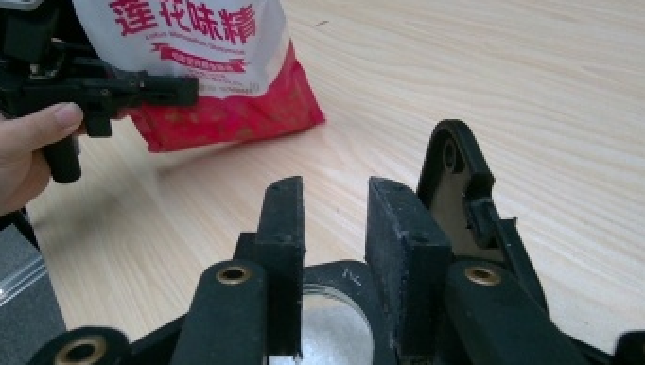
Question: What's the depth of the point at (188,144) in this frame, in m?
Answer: It's about 0.354 m away.

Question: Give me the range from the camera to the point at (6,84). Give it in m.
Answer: Approximately 0.252 m.

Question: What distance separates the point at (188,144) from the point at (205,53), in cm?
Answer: 9.5 cm

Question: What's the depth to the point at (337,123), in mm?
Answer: 366 mm or so.

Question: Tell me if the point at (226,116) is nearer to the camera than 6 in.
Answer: No

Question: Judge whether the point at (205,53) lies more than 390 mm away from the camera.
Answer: No

